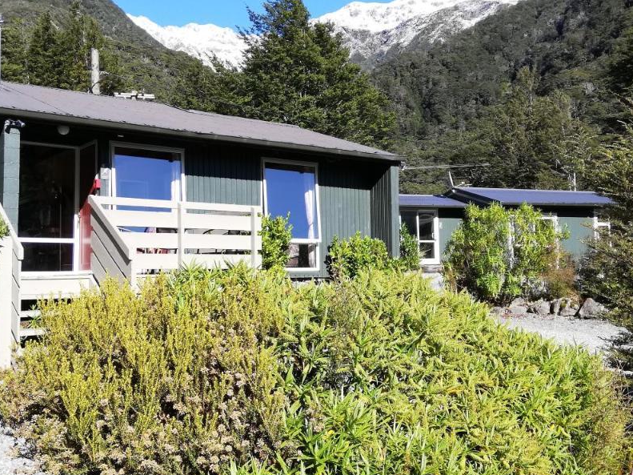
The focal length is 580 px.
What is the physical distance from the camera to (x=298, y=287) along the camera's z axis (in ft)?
9.86

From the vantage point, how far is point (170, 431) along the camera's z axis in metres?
2.16

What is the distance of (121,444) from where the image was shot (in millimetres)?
2175

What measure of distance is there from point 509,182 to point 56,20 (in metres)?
36.8

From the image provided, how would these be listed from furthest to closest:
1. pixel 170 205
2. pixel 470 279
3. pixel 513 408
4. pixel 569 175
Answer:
1. pixel 569 175
2. pixel 470 279
3. pixel 170 205
4. pixel 513 408

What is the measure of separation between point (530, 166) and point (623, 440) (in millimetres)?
45134

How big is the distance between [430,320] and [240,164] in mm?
8914

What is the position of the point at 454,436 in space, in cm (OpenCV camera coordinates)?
(58, 83, 243)

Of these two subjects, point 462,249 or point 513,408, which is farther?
point 462,249

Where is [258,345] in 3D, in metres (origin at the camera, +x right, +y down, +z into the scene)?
(-0.25, 0.46, 2.48)

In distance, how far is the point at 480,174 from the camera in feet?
156

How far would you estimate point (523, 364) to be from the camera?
2.99m

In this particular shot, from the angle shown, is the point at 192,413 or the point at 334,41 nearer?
the point at 192,413

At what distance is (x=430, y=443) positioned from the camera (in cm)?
232

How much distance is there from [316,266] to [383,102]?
1075 inches

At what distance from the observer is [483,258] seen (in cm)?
1392

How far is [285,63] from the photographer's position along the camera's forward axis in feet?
110

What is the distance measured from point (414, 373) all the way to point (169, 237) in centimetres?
566

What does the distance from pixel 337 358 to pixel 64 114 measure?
7715 mm

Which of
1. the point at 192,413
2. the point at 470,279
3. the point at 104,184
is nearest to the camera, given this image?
the point at 192,413

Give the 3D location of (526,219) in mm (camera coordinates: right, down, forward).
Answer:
(5170, -458, 14234)

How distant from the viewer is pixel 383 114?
36.3 m

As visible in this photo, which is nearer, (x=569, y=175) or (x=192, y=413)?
(x=192, y=413)
